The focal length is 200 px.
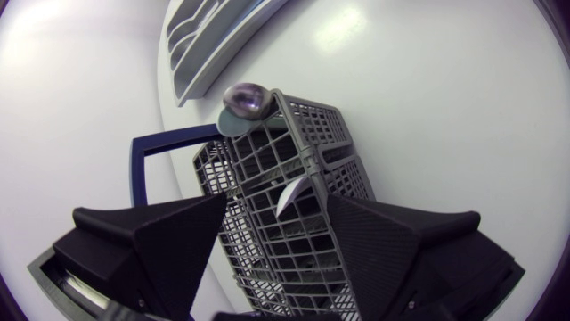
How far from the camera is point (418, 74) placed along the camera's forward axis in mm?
171

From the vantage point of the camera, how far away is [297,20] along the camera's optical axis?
0.257m

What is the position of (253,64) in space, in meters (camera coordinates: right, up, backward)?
(-0.039, 0.134, -0.316)

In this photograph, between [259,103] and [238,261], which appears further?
[238,261]

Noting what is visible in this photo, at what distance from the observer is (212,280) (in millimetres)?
467

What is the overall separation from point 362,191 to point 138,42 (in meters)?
0.956

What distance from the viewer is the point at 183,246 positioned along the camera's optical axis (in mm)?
65

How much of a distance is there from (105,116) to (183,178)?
0.326 m

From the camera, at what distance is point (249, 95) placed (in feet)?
0.425

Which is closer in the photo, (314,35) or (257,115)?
(257,115)

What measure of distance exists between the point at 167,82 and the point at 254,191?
0.555 m

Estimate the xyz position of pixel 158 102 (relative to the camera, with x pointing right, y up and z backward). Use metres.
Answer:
(-0.419, 0.154, -0.621)

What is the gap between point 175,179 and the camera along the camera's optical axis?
1.806ft

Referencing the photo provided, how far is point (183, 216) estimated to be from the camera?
68mm

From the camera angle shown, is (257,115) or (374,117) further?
(374,117)

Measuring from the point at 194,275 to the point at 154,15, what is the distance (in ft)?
3.908

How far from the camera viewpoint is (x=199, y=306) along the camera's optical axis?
1.297ft
